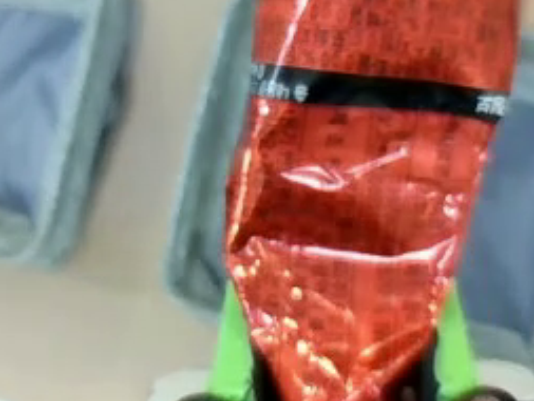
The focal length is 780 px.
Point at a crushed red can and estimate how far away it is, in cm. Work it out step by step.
Position in the image: (385, 39)
Edges: (226, 231), (456, 264)
Size in pixels = sqrt((456 - 226)**2 + (264 - 231)**2) = 232 px
Actual size ~ 4.2 cm
Distance from the camera = focal length * actual size / size in pixels = 780 * 4.2 / 232 = 14.1 cm
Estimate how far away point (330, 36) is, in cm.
12.9
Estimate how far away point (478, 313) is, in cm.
50.6
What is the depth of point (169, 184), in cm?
55.7
